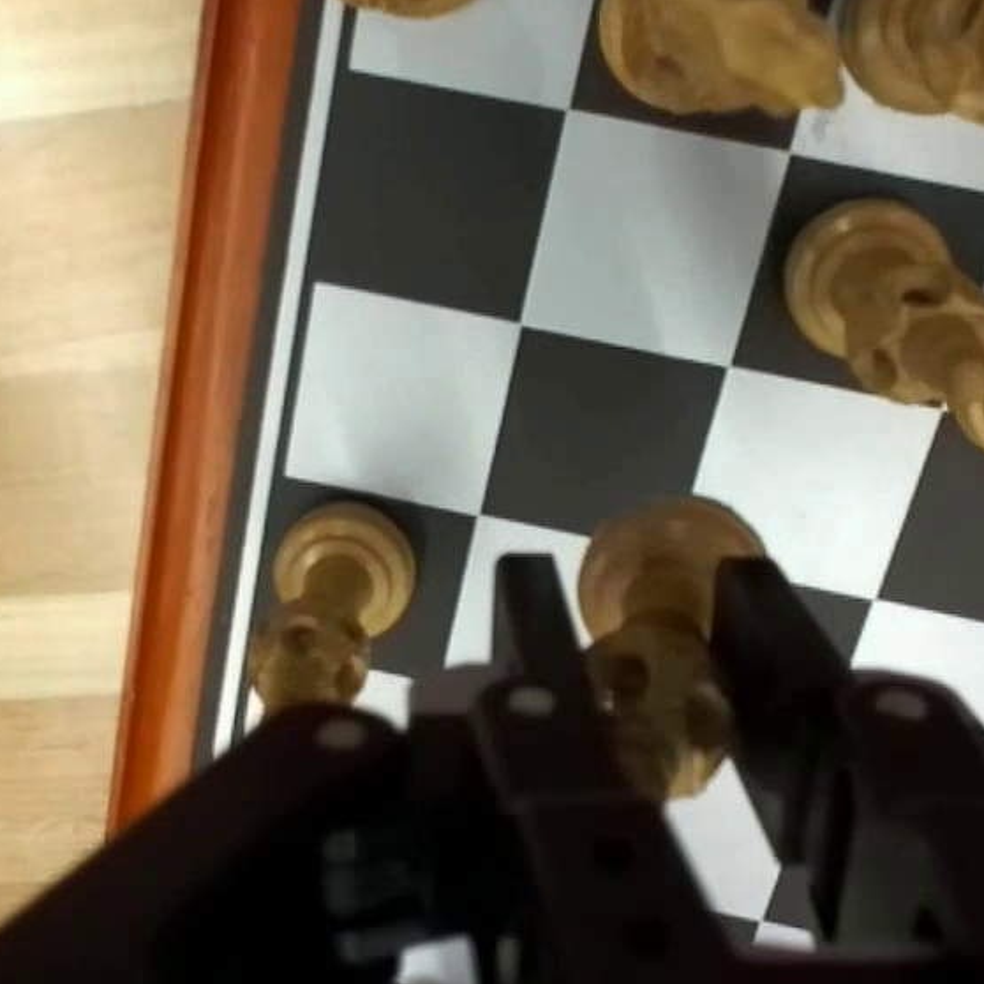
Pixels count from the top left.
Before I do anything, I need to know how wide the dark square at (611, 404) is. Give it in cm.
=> 3.9 cm
